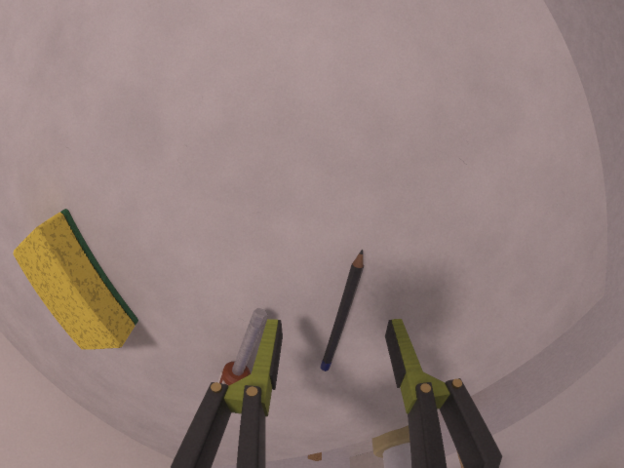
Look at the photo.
The sponge at [74, 285] lies at roughly 14 cm from the camera.
The pencil at [343, 310] has a depth from the camera of 17 cm.
Depth comparison of the spot at pixel [124, 72] and the spot at pixel [411, 311]: the farther is the spot at pixel [411, 311].
The distance between the lens and the spot at pixel [4, 241] is 16 cm.
From where the picture was taken, the spot at pixel [223, 451] is about 35 cm away.
From the viewpoint of this photo, the screwdriver at [245, 350] is 18 cm away.
The segment joining the sponge at [74, 285] and the screwdriver at [245, 350] has a length of 13 cm.
Comparing the spot at pixel [236, 348] with the spot at pixel [223, 255], the object at greater depth is the spot at pixel [236, 348].
